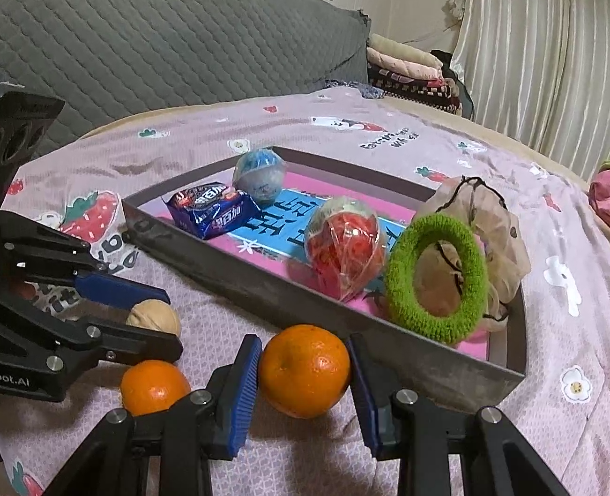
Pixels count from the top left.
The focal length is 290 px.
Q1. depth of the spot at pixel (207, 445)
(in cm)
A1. 6.2 cm.

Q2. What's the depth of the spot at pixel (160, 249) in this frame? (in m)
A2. 0.197 m.

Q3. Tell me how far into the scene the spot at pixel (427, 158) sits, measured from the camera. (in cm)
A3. 49.2 cm.

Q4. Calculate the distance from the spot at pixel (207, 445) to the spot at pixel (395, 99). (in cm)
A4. 177.6 cm.

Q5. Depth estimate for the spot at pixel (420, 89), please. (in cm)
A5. 157.4 cm.

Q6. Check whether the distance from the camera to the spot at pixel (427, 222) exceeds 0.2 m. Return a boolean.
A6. False

